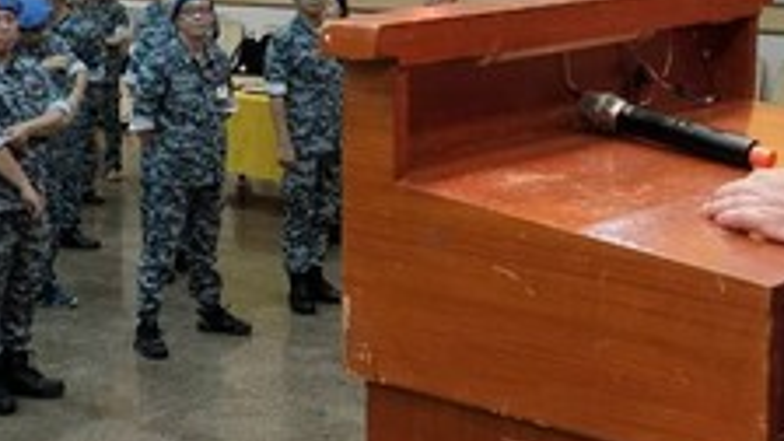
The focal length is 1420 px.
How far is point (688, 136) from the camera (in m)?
1.658
